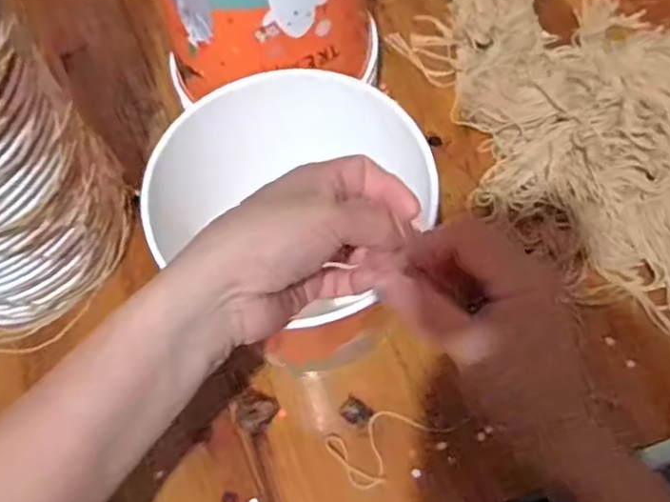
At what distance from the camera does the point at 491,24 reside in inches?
22.39

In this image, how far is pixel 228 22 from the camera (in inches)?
17.00

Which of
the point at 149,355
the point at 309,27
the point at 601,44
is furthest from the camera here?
the point at 601,44

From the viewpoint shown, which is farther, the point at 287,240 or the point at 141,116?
the point at 141,116

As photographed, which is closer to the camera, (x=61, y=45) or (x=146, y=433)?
(x=146, y=433)

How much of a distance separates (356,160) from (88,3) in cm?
40.3

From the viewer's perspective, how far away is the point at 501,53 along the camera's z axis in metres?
0.550

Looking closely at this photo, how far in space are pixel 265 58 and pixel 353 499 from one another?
0.947 feet

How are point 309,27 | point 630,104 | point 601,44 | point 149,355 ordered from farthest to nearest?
point 601,44 → point 630,104 → point 309,27 → point 149,355

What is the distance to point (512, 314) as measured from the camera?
18.79 inches

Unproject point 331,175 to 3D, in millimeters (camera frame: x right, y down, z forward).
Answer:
(-2, -37, 339)

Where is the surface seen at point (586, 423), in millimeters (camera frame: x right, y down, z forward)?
(167, 115, 458)

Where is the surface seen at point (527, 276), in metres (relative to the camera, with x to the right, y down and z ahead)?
(0.135, 0.018, 0.483)

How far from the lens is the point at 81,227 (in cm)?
46.4

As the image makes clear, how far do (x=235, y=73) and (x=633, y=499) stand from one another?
1.228 feet

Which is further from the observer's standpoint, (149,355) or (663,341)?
(663,341)

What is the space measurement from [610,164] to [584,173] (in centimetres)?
1.8

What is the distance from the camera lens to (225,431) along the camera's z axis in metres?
0.452

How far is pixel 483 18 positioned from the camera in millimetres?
580

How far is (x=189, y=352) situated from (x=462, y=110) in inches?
13.33

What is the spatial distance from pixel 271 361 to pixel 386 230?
178mm

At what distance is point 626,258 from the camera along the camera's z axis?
0.487m

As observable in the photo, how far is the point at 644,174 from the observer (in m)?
0.490
